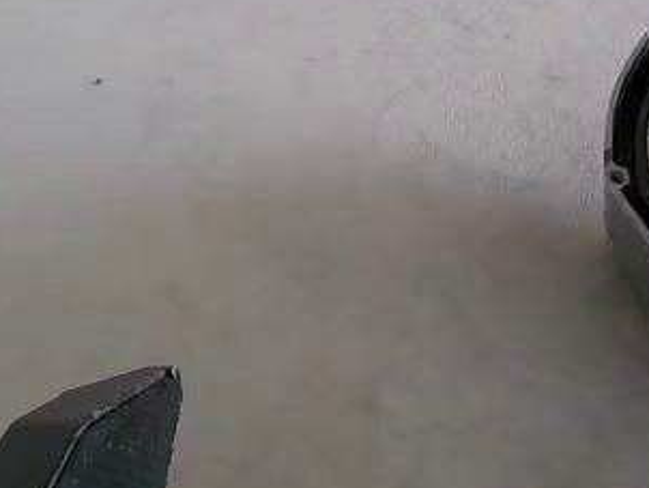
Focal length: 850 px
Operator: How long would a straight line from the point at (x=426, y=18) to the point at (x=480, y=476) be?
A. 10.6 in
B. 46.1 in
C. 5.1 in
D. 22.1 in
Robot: C
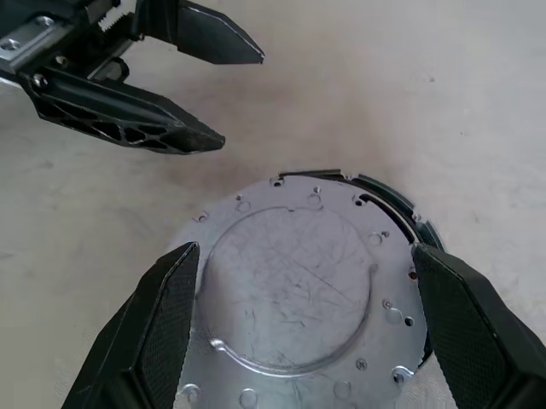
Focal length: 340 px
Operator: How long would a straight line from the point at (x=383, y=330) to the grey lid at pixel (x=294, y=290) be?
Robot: 1.0 in
